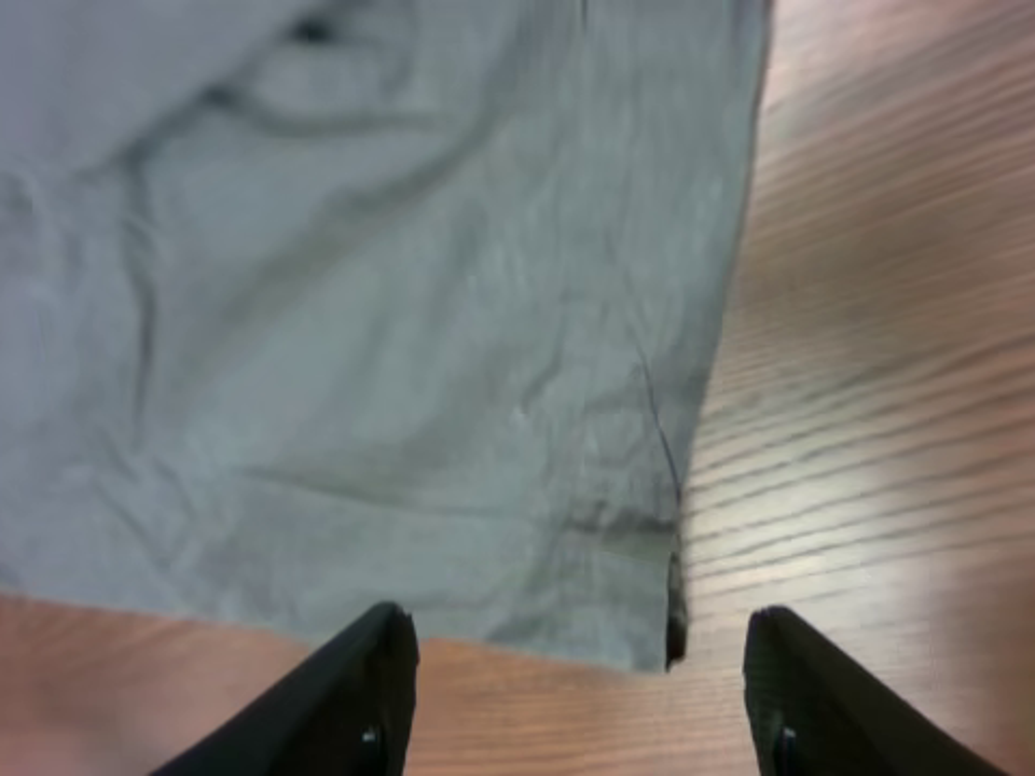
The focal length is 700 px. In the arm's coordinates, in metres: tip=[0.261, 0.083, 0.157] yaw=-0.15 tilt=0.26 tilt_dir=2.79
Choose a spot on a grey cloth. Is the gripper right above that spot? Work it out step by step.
Grey cloth: at (313, 268)
Going straight down, the gripper lands at: (699, 317)
Error right in the image ≈ -0.152 m
Error up in the image ≈ 0.008 m
Image right, in the arm's axes = (cos(yaw), sin(yaw)) = (cos(-0.15), sin(-0.15)) = (0.989, -0.149)
Image up, in the arm's axes = (-sin(yaw), cos(yaw)) = (0.149, 0.989)
Move = error right × image right + error up × image up = -0.152 × (0.989, -0.149) + 0.008 × (0.149, 0.989) = (-0.149, 0.031) m
Target = tip + move = (0.261, 0.083) + (-0.149, 0.031) = (0.112, 0.114) m
Distance to move = √((-0.149)² + 0.031²) = 0.152 m
Lined up (within 0.02 m)? 0.152 ≥ 0.02, so no
